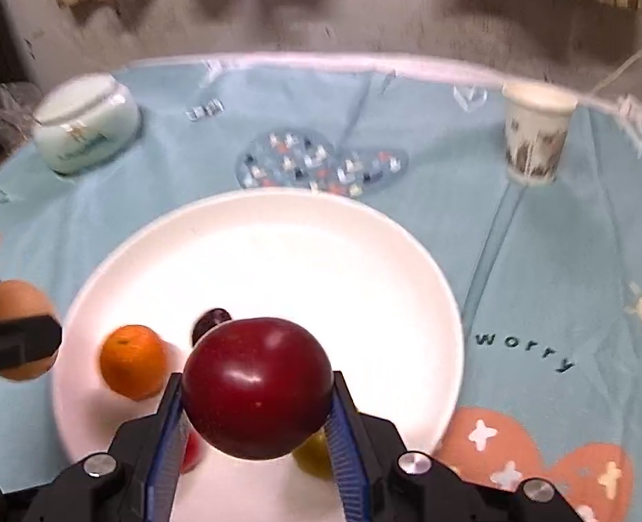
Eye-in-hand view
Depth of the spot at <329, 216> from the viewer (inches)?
It's 12.3 in away.
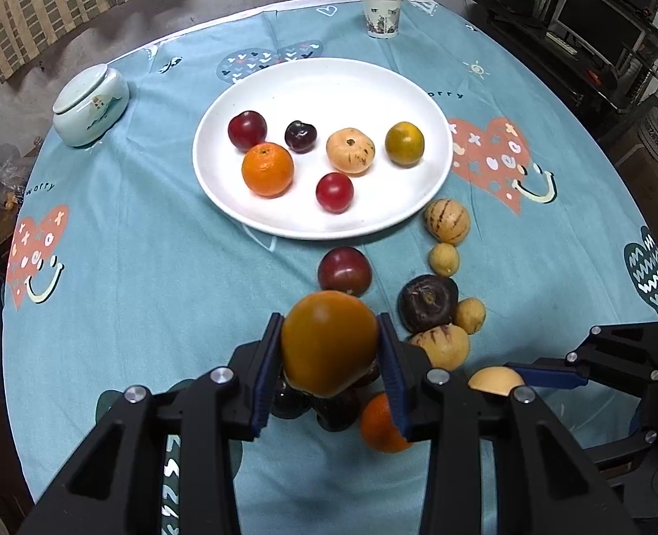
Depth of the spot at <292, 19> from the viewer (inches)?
It's 15.9 in away.
